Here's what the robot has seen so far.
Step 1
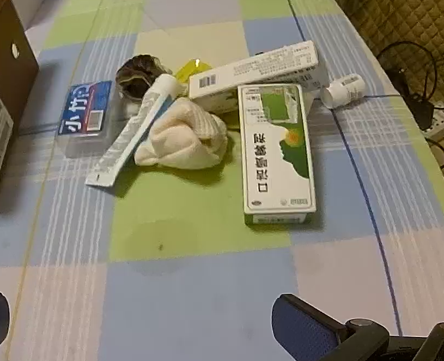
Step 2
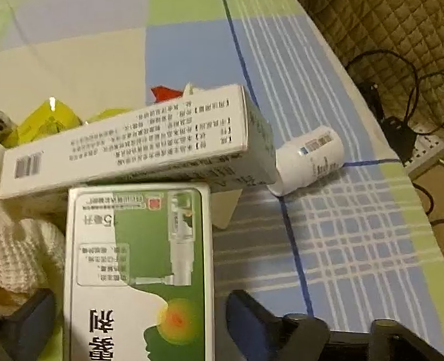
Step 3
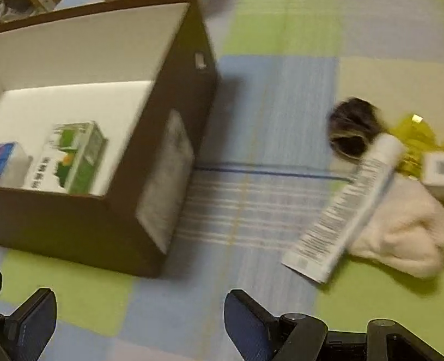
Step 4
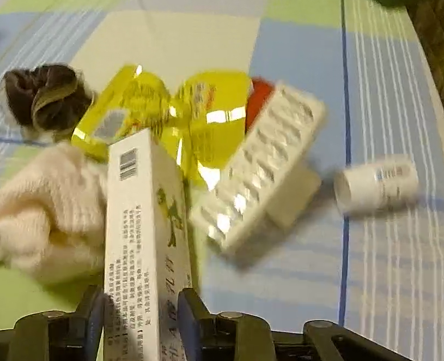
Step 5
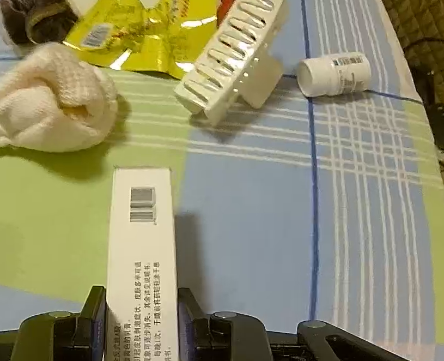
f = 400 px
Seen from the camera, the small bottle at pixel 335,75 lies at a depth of 253 mm.
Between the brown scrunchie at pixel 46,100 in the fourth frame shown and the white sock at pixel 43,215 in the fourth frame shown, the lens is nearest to the white sock.
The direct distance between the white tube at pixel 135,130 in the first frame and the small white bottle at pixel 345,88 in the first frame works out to 218 mm.
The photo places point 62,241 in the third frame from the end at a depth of 305 mm.
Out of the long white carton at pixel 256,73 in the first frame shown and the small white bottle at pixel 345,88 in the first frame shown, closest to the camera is the long white carton.
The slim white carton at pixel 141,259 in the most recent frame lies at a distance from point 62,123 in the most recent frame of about 95 mm.
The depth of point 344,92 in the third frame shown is 415 mm.
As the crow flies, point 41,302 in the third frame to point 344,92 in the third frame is 380 mm.
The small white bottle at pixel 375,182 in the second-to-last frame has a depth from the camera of 215 mm.
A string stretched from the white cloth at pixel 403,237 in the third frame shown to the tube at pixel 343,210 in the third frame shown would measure 65 mm.
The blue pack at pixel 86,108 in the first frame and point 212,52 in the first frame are 180 mm apart.
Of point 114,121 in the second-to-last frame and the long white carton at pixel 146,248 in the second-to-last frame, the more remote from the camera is point 114,121 in the second-to-last frame.
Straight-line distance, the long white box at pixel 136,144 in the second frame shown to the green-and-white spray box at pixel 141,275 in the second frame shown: 49 mm.
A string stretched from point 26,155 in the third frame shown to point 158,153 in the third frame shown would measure 213 mm.
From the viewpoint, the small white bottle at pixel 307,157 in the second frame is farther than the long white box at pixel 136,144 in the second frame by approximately 72 mm.
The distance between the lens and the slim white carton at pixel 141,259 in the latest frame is 135 mm.
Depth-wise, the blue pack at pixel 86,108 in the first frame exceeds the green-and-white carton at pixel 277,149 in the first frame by 70 mm.
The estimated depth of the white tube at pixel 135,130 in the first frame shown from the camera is 384 mm.
